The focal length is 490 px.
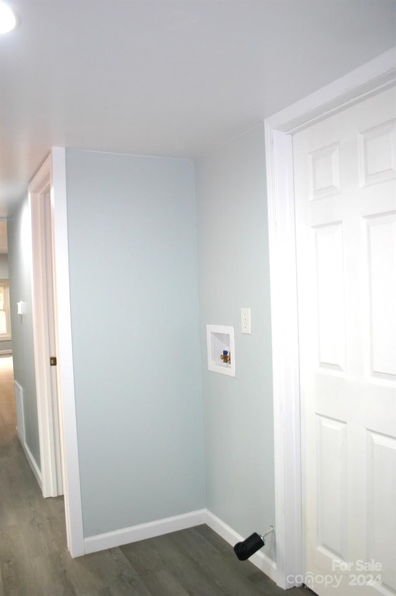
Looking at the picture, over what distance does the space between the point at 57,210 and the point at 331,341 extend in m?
1.57

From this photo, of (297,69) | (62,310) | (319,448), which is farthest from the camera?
(62,310)

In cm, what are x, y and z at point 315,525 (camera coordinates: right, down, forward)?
(53, 103, 222)

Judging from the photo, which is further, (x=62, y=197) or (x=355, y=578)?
(x=62, y=197)

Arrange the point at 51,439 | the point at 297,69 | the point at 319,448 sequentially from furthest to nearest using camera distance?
the point at 51,439 > the point at 319,448 > the point at 297,69

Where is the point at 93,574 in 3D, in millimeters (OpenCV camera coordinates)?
(-530, 1396, 2484)

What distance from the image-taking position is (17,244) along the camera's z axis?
418 centimetres

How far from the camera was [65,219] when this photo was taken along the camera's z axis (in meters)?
2.65

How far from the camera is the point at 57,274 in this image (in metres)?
2.64

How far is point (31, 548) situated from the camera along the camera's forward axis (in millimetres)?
2775

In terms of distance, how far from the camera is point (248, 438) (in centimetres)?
255

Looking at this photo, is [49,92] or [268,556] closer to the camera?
[49,92]

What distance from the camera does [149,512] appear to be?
287 cm

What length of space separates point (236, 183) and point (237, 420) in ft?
4.11

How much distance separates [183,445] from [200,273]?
1039 mm

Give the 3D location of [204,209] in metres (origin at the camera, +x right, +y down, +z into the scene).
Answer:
(0.04, -0.52, 2.88)

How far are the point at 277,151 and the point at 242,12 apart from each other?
89cm

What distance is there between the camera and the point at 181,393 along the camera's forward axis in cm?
295

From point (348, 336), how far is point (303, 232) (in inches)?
20.5

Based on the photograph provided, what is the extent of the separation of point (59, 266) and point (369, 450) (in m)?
1.76

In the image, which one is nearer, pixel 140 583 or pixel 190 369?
pixel 140 583

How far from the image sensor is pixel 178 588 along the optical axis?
2.34 metres

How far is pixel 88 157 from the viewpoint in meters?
2.71
